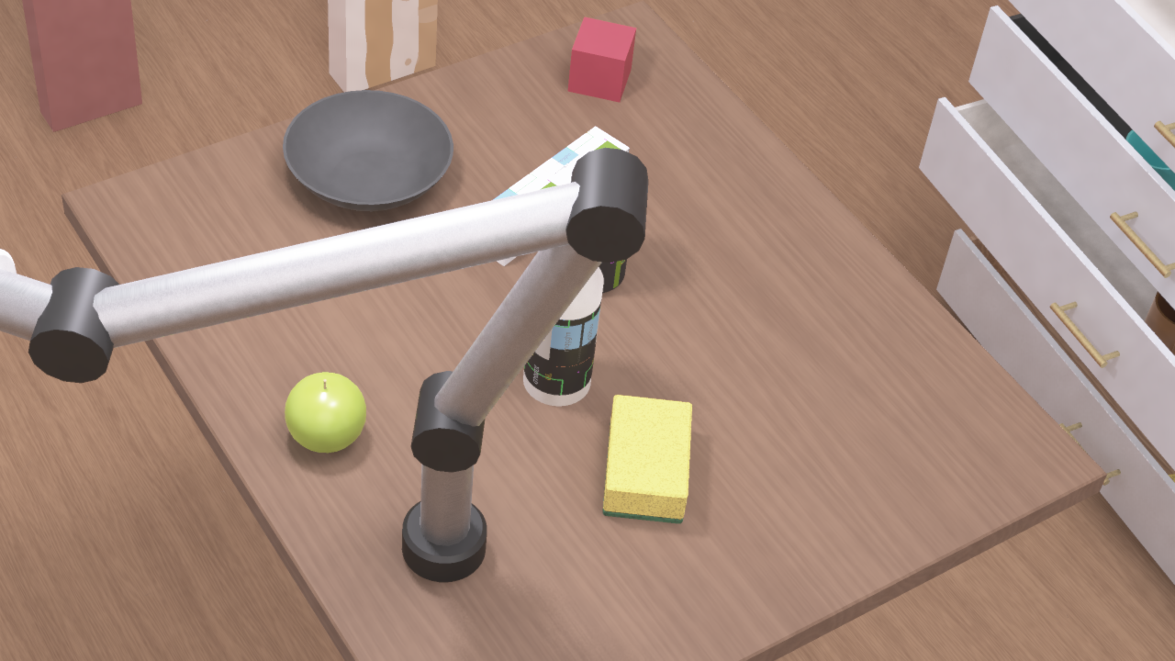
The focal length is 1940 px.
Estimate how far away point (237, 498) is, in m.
2.756
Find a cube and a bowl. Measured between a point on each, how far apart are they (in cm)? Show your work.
Cube: pixel (601, 59), depth ≈ 201.6 cm
Bowl: pixel (368, 149), depth ≈ 196.5 cm
Gap in the image plane ≈ 25.6 cm
Depth gap = 201.6 - 196.5 = 5.1 cm
Straight-line distance = √(gap in the image plane² + depth gap²) = √(25.6² + 5.1²) = 26.1 cm
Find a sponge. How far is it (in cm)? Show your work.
Pixel: (648, 459)
Edge pixels: (608, 455), (688, 462)
Size in pixels = √((688 - 608)² + (462 - 455)²) = 80 px
Actual size ≈ 7.0 cm
Depth = focal length × actual size / size in pixels = 1940 × 7.0 / 80 = 169.8 cm
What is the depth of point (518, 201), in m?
1.322
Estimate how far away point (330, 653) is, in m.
2.597
